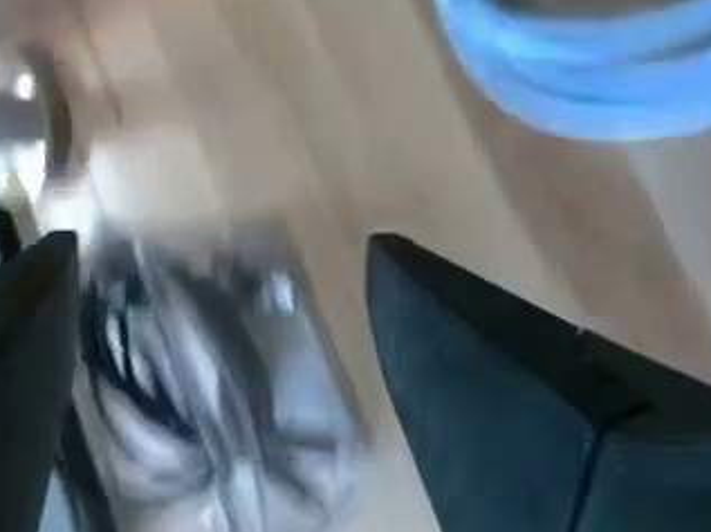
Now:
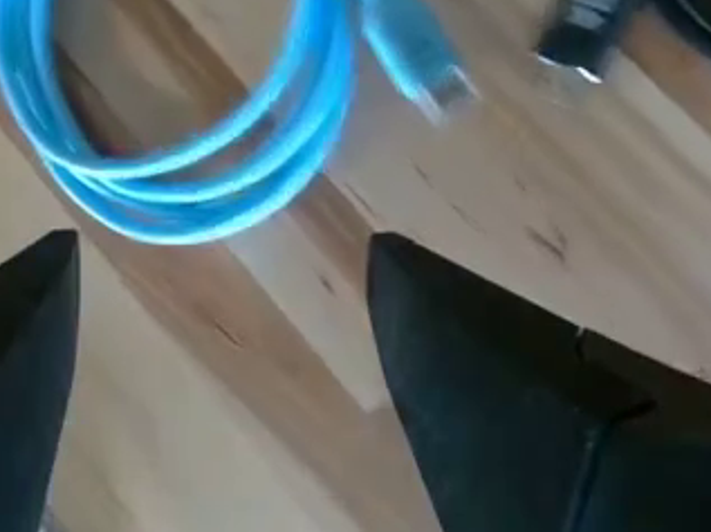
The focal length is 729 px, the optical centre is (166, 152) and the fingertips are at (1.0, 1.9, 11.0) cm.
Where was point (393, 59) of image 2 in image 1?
out of view
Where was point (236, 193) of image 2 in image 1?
[662, 96]
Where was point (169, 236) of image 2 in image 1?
[565, 122]
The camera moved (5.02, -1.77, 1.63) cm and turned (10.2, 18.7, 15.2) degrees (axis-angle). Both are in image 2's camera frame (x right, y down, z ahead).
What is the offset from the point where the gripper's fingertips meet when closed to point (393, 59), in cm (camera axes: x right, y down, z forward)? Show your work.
In image 1: out of view, so can't triangulate
Depth by eye ≈ 21.2 cm
Right of the camera = (x - centre x) * depth / focal length = (393 - 166) * 21.2 / 729 = 6.6 cm
Down from the camera = (y - centre y) * depth / focal length = (59 - 152) * 21.2 / 729 = -2.7 cm
From the fingertips = (right, down, depth) - fingertips = (6.6, -2.7, 21.2) - (1.0, 1.9, 11.0) = (5.6, -4.6, 10.2) cm
If I closed now, would that point be between the fingertips? no
